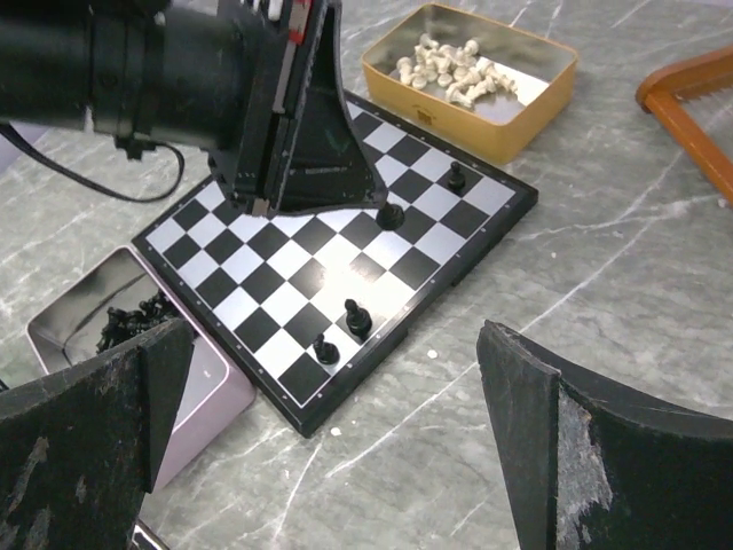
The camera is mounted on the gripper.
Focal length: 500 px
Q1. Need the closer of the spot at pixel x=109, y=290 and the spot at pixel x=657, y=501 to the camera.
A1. the spot at pixel x=657, y=501

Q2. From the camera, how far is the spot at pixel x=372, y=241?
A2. approximately 17.2 inches

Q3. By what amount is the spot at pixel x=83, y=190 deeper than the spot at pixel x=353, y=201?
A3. approximately 12.1 inches

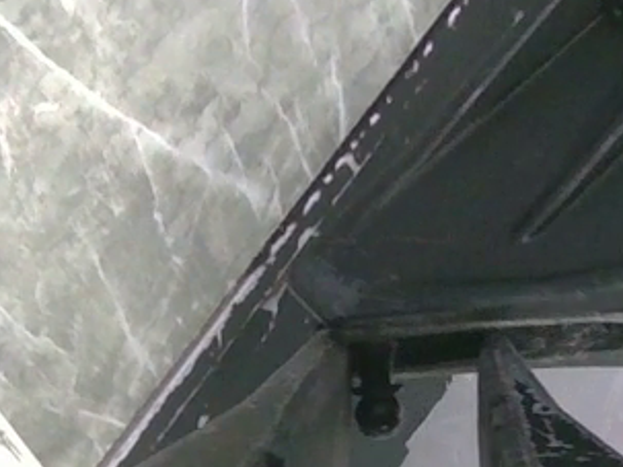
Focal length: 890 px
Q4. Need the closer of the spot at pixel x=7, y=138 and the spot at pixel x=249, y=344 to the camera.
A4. the spot at pixel x=7, y=138

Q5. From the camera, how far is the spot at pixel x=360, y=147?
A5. approximately 13.7 inches

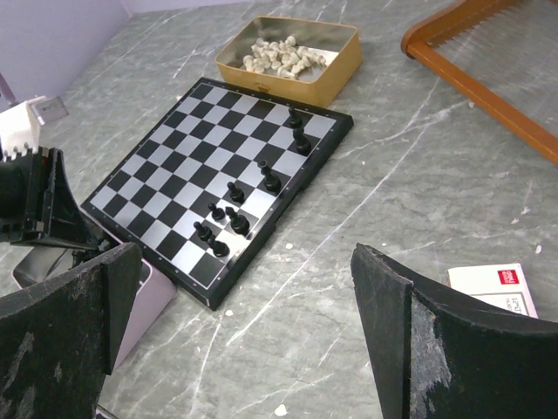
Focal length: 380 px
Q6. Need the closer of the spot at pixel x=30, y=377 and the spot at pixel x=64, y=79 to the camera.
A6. the spot at pixel x=30, y=377

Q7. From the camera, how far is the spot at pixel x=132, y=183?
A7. approximately 20.5 inches

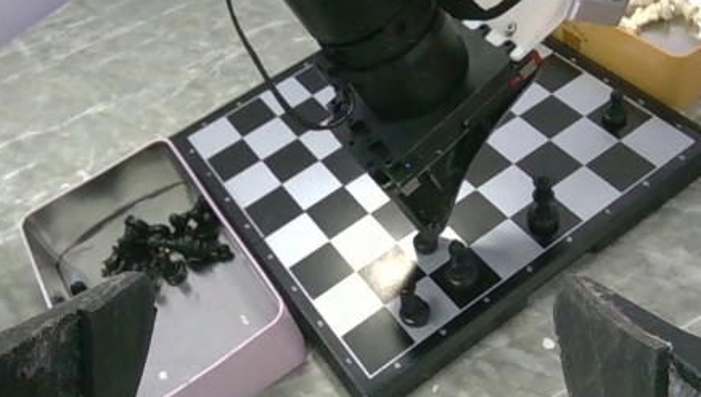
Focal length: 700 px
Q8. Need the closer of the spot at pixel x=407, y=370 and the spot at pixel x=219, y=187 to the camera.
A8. the spot at pixel x=407, y=370

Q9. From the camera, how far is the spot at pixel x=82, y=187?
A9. approximately 19.2 inches

